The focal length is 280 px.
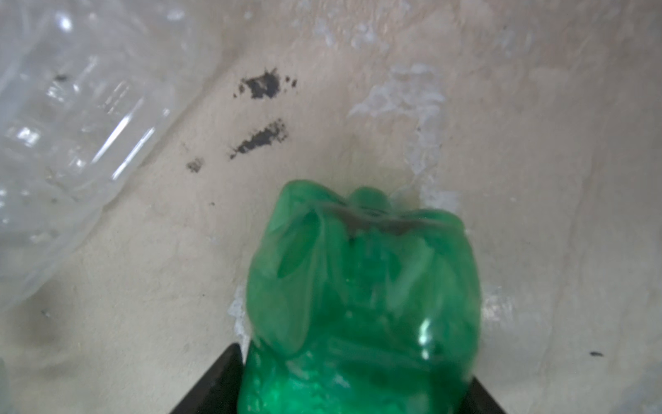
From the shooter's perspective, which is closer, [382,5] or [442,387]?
[442,387]

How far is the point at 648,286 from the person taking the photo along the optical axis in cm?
9.1

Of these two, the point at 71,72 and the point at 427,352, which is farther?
the point at 71,72

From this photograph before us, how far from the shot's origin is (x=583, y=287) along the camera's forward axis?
3.70 inches

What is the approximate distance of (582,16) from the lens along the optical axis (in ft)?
0.286

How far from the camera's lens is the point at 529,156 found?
3.65 inches

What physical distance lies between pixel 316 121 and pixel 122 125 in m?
0.078

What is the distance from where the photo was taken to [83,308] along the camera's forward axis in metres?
0.123

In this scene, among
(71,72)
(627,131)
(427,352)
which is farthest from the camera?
(71,72)

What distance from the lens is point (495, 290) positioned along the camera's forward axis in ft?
0.322

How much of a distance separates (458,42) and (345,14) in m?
0.039

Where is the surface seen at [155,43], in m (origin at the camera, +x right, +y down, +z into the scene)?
(-0.066, -0.058, 0.108)

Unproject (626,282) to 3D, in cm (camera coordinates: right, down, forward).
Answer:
(10.0, 2.4, 9.2)

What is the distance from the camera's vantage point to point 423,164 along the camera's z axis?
9.8cm

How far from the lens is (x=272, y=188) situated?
4.19 inches

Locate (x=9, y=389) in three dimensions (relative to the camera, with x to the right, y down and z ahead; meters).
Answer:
(-0.148, 0.079, 0.133)

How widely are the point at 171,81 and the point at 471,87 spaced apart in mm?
109

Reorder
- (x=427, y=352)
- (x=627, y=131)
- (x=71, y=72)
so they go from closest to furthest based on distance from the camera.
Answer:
(x=427, y=352) < (x=627, y=131) < (x=71, y=72)

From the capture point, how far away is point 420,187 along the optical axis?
0.324ft

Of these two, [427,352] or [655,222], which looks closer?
[427,352]

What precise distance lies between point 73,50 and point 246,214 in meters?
0.091

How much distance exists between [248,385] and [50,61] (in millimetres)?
139

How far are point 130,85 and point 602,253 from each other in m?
0.180
